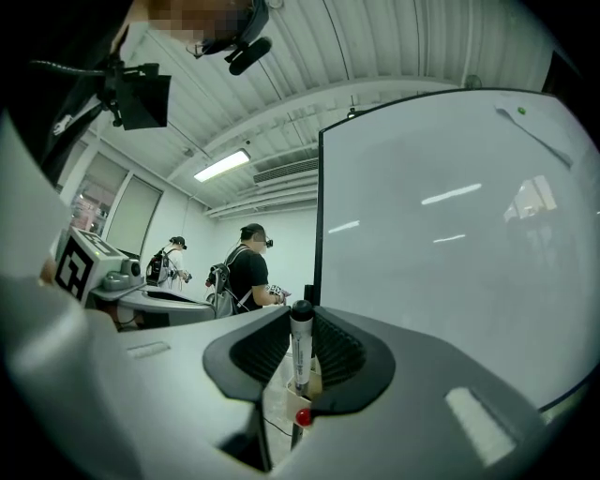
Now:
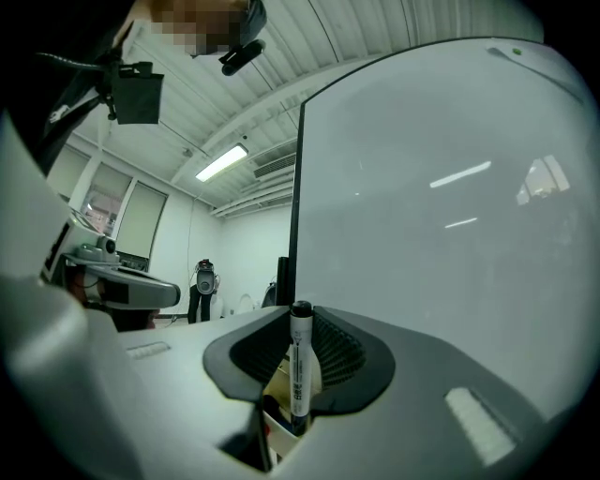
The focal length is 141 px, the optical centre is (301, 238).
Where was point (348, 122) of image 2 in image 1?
[368, 172]
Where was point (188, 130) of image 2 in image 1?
[192, 130]
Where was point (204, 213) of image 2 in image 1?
[198, 212]
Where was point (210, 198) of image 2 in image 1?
[205, 198]
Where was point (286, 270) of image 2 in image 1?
[311, 295]
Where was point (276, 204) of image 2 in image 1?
[272, 210]
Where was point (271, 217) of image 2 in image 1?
[266, 221]
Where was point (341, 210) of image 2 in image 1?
[360, 255]
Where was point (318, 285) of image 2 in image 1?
[339, 309]
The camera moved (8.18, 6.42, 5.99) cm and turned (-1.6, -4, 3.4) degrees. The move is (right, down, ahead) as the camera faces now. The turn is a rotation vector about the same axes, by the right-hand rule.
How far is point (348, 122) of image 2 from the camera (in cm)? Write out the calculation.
In image 1: (368, 172)
Lens distortion: too large to triangulate
Depth ≈ 24.8 cm
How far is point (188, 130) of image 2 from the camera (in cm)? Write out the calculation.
In image 1: (192, 130)
Lens distortion: too large to triangulate
Depth ≈ 144.9 cm
